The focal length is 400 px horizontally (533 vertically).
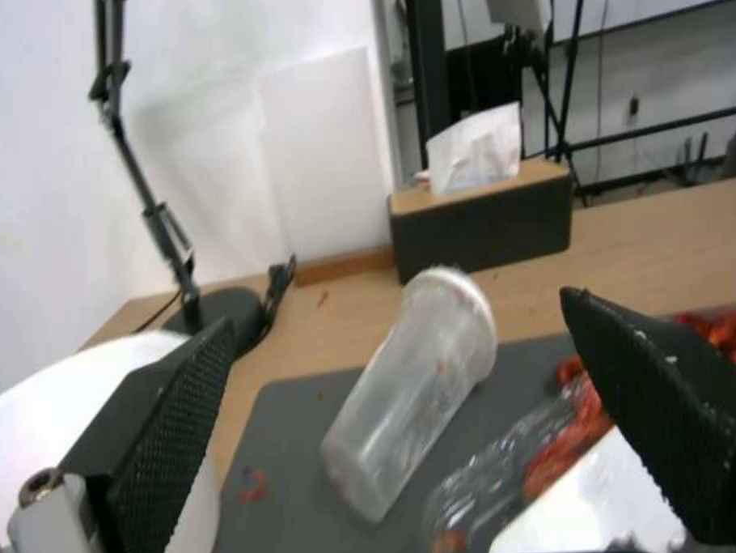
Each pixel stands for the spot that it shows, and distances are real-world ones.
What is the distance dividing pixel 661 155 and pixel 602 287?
8.959 feet

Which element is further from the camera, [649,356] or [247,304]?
[247,304]

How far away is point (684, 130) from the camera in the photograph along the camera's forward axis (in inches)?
98.44

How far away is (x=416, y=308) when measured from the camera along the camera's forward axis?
319 mm

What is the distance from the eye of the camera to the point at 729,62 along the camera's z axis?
2379mm

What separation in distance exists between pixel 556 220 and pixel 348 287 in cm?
28.1

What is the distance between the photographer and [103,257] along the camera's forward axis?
675 mm

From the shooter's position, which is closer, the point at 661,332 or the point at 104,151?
the point at 661,332

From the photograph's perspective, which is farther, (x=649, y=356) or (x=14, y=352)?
(x=14, y=352)

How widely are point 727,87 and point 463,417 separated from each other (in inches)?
122.31

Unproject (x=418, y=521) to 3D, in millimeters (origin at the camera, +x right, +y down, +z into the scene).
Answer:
(35, 127, 271)

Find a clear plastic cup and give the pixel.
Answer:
(412, 390)

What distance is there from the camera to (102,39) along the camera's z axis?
1.372 ft

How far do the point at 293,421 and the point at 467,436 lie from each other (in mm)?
162

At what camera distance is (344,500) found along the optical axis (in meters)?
0.301

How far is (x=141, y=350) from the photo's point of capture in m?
0.345

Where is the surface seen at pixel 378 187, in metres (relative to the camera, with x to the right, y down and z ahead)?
(0.016, -0.096, 0.573)

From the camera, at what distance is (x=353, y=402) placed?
0.284 m
